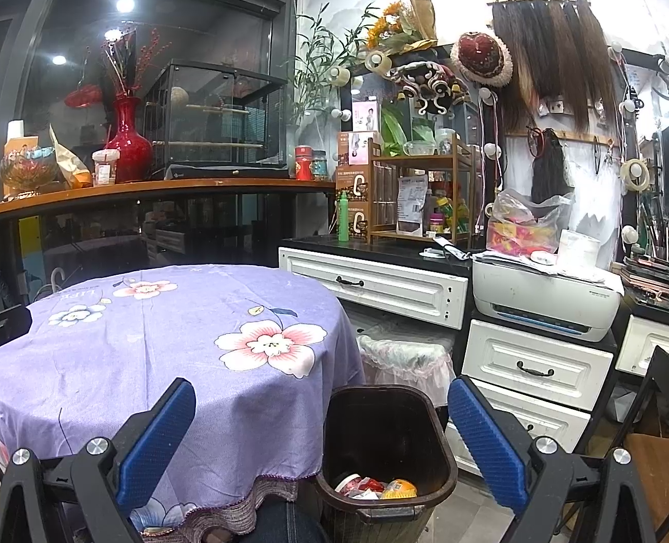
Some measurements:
What distance is the dark brown trash bin near 385,450 from the camera at? Measure in mm. Answer in a sentence.
=> Relative to the camera, the dark brown trash bin near 385,450 sits at a depth of 613 mm.
Give the 3D distance separating the dark brown trash bin near 385,450 and the plastic bag near 405,359. Measure in mm. Answer in a sentence.
=> The estimated distance from the plastic bag near 405,359 to the dark brown trash bin near 385,450 is 334 mm.
The plastic bag near 405,359 or the white printer near 546,296, which one's closer? Answer in a sentence.
=> The nearer to the camera, of the white printer near 546,296 and the plastic bag near 405,359, is the white printer.
farther from camera: the spot at pixel 210,364 or the spot at pixel 496,175? Answer in a sentence.
=> From the camera's viewpoint, the farther of the spot at pixel 210,364 and the spot at pixel 496,175 is the spot at pixel 496,175.
How far is the spot at pixel 485,188 from me, looking through this camera? Measure in mm. Answer in a sentence.
=> Relative to the camera, the spot at pixel 485,188 sits at a depth of 1000 mm.
Is the spot at pixel 141,516 less than 500 mm out from the lens? (Y/N)
=> Y.
